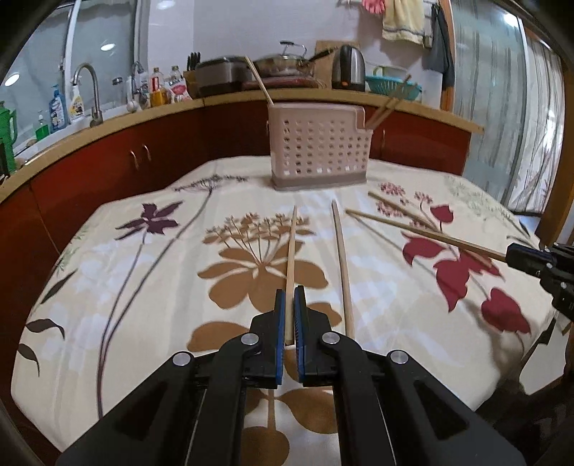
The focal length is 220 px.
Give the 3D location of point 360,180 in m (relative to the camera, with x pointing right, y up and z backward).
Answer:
(0.141, 0.117, -0.401)

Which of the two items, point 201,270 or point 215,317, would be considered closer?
point 215,317

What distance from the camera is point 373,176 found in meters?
0.44

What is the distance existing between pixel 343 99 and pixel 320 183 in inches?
18.32

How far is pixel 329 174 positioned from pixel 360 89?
2.147 feet

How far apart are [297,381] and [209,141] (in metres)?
1.04

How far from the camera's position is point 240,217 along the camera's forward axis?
0.31 m

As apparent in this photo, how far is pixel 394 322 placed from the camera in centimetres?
17.0

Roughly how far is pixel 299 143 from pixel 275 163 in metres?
0.05

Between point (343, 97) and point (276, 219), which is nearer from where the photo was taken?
point (276, 219)

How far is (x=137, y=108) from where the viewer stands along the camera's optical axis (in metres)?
0.84

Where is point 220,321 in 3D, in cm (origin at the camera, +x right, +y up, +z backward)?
(-5.9, -6.9, -17.5)

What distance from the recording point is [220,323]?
0.17 metres

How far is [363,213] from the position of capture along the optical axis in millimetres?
311

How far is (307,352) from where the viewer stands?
6.9cm

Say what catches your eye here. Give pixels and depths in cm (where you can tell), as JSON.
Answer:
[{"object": "table", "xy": [108, 287], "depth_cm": 19.4}, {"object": "wooden chopstick", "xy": [291, 258]}, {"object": "pink perforated utensil basket", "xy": [319, 154], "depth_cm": 34.6}]

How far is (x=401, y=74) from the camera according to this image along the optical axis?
0.72 meters

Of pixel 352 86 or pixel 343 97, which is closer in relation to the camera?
pixel 343 97
